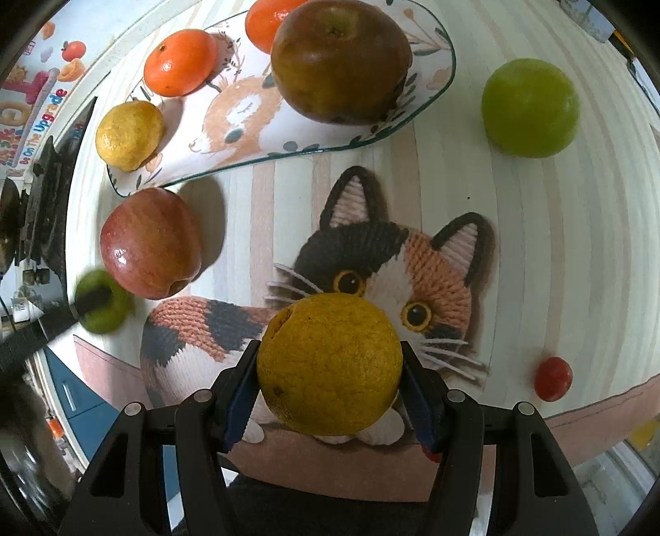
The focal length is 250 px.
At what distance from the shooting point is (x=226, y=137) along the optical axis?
13.6 centimetres

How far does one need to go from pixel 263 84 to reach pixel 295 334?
0.159 m

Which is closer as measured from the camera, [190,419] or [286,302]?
[190,419]

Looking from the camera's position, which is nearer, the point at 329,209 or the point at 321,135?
the point at 321,135

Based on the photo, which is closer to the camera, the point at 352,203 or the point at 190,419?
the point at 190,419

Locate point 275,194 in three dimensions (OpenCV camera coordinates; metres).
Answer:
(-0.031, -0.050, 0.140)

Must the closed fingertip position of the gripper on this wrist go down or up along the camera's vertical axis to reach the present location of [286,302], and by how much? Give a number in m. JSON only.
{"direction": "up", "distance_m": 0.024}

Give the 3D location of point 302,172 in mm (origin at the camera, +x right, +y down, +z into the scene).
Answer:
(-14, -61, 135)

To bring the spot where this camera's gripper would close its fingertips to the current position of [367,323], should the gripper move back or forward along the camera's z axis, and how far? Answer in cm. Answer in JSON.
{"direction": "back", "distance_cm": 4.2}

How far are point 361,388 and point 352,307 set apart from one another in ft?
0.097

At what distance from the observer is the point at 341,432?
8.5 cm

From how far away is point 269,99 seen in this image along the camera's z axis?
5.07 inches

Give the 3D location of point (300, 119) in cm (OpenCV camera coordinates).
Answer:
(-1.6, -9.2, 12.4)

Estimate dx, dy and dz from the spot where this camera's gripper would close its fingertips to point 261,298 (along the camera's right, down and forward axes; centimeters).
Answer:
(-4.0, -2.6, 1.8)

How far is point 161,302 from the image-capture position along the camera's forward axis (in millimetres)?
170

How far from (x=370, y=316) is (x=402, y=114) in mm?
92

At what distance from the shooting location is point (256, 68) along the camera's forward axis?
130 mm

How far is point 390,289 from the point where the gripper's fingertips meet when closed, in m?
0.045

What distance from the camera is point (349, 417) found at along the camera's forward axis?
0.080 metres

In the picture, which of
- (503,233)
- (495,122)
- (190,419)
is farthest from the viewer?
(503,233)

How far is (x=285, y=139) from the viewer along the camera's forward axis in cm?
12.1

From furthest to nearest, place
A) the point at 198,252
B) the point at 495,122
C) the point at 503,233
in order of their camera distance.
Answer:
the point at 198,252 → the point at 503,233 → the point at 495,122

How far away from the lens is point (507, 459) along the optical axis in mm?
47

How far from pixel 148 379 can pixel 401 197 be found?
0.258m

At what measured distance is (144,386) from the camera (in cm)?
18.9

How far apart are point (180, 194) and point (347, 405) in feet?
0.574
